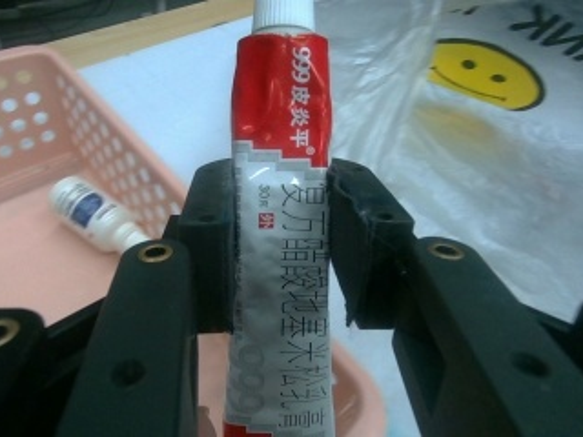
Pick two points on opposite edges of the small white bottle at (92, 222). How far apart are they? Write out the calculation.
Physical size: about 2.7 cm
Opposite edges: (83, 235), (111, 199)
Apparent size = sqrt((111 - 83)^2 + (235 - 199)^2) = 46 px
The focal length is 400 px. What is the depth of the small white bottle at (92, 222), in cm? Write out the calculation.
Distance from the camera = focal length * physical size / apparent size = 400 * 2.7 / 46 = 23.5 cm
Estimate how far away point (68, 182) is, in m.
0.249
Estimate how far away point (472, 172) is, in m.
0.339
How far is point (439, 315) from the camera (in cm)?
6.2
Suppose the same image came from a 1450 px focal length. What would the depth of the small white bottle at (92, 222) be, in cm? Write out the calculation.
Distance from the camera = focal length * physical size / apparent size = 1450 * 2.7 / 46 = 85.1 cm
